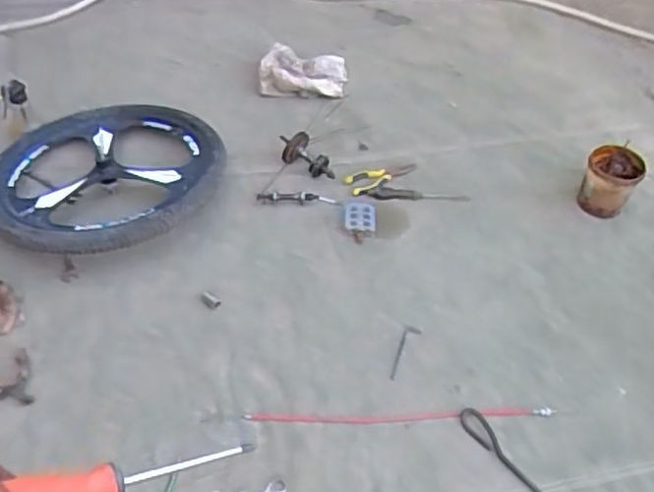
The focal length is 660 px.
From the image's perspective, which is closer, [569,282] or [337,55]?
[569,282]

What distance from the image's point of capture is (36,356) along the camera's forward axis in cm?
123.6

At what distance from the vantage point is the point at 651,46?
1782 millimetres

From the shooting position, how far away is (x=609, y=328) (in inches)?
50.92

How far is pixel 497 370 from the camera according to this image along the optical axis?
4.013 ft

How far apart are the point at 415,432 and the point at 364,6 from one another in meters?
1.296

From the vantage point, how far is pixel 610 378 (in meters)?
1.226

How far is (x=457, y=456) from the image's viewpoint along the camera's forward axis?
1.132 meters

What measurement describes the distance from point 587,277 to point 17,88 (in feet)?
4.557

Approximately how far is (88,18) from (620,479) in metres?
1.859

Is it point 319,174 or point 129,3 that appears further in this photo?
point 129,3

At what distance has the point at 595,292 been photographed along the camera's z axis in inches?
52.51

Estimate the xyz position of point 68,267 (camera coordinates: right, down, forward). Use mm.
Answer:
(-535, 44, 1367)

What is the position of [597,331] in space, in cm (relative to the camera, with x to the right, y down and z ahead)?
(53.2, 16.7, 128.9)

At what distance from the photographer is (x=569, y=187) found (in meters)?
1.506

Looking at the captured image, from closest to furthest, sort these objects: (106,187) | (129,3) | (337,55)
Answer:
1. (106,187)
2. (337,55)
3. (129,3)

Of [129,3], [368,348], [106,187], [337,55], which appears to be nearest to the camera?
[368,348]

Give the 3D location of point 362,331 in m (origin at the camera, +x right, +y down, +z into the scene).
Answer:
(0.070, 0.168, 1.299)

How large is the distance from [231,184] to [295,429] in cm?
64.4

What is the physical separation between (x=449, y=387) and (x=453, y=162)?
23.37 inches

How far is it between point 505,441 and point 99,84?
4.445 ft

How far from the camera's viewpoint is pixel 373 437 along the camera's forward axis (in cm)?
114.9

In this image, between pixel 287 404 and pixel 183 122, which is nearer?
pixel 287 404
